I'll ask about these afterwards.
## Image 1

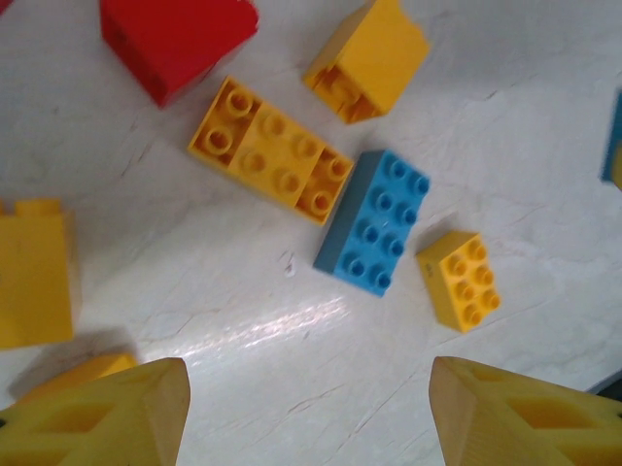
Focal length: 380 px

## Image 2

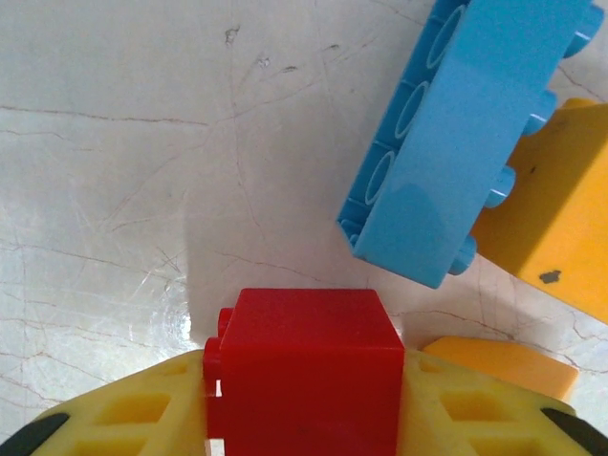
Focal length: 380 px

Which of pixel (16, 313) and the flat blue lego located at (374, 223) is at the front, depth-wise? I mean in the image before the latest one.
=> Pixel (16, 313)
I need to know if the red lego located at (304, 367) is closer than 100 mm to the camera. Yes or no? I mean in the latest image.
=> Yes
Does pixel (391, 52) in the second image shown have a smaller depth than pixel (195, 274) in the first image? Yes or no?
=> Yes
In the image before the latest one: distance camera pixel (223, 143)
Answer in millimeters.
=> 141 mm
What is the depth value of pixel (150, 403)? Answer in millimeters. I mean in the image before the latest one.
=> 72 mm
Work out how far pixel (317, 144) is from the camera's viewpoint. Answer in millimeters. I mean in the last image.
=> 98 mm
